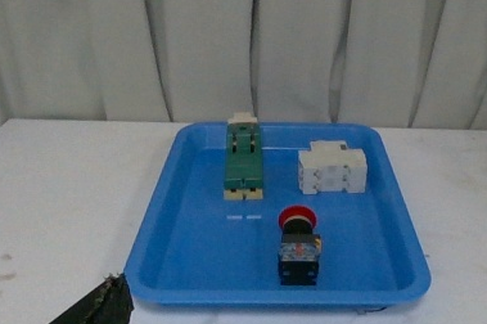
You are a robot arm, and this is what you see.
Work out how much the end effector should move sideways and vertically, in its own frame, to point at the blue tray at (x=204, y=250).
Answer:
left 3.5 inches, down 10.1 inches
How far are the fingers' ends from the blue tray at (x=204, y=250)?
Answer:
about 16.9 inches
